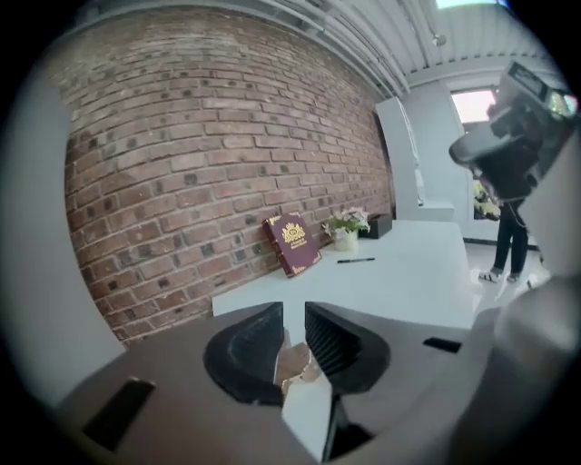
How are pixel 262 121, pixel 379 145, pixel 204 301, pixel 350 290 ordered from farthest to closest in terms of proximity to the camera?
pixel 379 145, pixel 262 121, pixel 204 301, pixel 350 290

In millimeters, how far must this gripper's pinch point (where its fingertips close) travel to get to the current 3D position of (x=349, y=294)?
290

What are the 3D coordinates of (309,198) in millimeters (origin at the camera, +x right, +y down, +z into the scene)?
(79, -170, 647)

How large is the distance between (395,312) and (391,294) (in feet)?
0.20

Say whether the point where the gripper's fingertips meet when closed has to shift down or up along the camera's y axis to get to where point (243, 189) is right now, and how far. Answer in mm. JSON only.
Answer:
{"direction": "up", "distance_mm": 214}

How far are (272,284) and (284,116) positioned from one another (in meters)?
0.74

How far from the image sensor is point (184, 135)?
327 millimetres

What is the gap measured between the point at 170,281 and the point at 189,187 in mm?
310

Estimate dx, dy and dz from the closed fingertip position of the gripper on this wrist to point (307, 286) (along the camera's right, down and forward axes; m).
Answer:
(0.038, 0.114, 0.304)

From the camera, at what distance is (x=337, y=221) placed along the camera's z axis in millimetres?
616

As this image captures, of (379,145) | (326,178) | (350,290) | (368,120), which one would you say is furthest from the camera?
(379,145)

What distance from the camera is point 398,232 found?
67.1cm

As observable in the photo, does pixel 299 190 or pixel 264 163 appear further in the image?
pixel 299 190

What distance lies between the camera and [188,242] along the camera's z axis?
0.38 m

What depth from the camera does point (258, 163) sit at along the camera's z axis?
490mm

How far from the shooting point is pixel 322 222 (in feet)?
2.33

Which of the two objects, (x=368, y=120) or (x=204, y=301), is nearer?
(x=204, y=301)

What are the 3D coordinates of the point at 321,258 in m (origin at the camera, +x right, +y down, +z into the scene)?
(0.127, 0.108, 0.584)

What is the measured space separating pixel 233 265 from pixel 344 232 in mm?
452

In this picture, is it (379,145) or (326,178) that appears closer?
(326,178)

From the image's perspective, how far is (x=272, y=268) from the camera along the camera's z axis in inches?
22.00

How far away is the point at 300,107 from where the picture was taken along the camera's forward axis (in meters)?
0.58

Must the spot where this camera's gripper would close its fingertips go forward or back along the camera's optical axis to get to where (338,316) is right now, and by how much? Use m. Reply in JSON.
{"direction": "back", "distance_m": 0.037}

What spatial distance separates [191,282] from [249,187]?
0.39 m

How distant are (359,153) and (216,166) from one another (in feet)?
3.28

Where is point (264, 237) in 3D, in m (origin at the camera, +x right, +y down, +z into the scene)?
(-0.110, 0.015, 0.531)

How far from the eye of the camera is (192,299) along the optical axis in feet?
1.27
